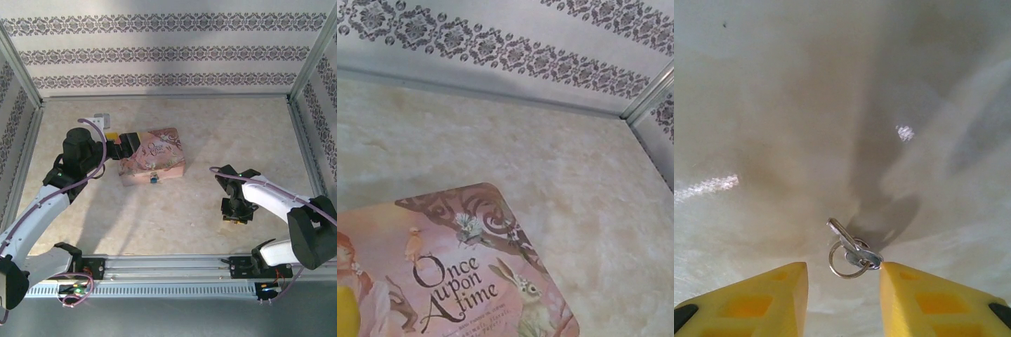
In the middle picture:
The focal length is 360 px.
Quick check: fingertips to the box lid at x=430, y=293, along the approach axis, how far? Approximately 14.2 cm.
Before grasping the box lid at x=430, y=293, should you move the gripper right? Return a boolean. False
